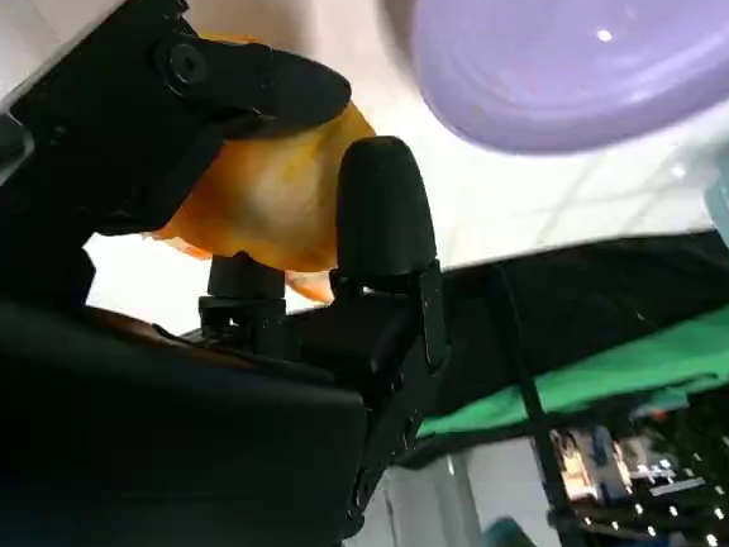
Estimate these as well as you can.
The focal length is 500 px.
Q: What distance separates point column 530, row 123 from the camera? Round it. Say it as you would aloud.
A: twenty-three centimetres
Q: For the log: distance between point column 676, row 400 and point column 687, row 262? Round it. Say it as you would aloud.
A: sixty-nine centimetres
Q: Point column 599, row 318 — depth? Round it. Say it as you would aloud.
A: seventy-five centimetres
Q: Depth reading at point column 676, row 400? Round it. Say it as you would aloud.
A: one hundred twenty-eight centimetres
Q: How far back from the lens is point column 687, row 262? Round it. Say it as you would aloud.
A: seventy-seven centimetres
